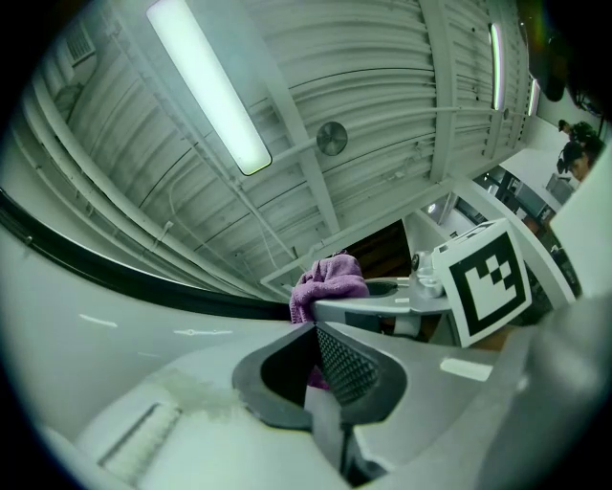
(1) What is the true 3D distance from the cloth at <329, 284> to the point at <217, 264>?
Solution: roughly 189.4 cm
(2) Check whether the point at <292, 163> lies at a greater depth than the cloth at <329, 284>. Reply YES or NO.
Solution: YES
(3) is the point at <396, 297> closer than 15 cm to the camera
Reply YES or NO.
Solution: YES
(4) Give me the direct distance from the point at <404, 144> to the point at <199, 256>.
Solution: Just about 226.3 cm.
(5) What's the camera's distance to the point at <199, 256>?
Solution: Estimated at 104.9 cm.
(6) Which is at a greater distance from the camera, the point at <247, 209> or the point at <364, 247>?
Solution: That's the point at <364, 247>.
